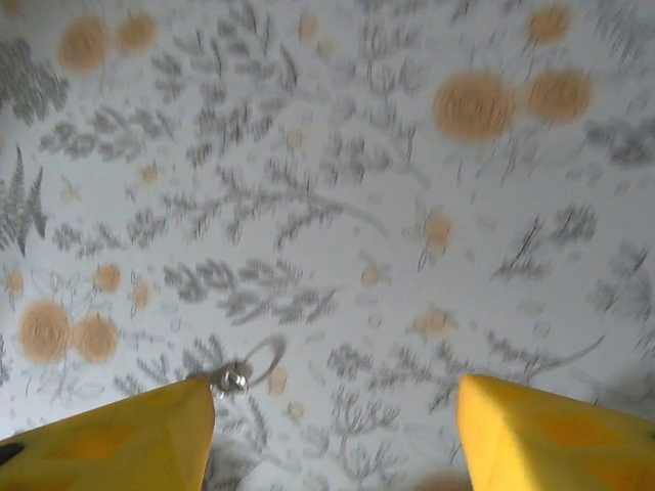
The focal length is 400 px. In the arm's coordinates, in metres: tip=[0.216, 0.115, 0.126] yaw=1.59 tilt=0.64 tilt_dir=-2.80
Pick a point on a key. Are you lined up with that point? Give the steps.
Key: at (233, 380)
Spot straight below the gripper: (384, 345)
Gap right in the image ~ -0.084 m
Gap up in the image ~ -0.020 m
Image right, in the arm's axes = (cos(yaw), sin(yaw)) = (cos(1.59), sin(1.59)) = (-0.019, 1.000)
Image up, in the arm's axes = (-sin(yaw), cos(yaw)) = (-1.000, -0.019)
Move = gap right * image right + gap up * image up = -0.084 * (-0.019, 1.000) + (-0.020) * (-1.000, -0.019) = (0.022, -0.084) m
Goal = tip + move = (0.216, 0.115) + (0.022, -0.084) = (0.238, 0.031) m
Length of the move = sqrt(0.022**2 + (-0.084)**2) = 0.087 m
Lined up (within 0.02 m)? 0.087 >= 0.02, so no
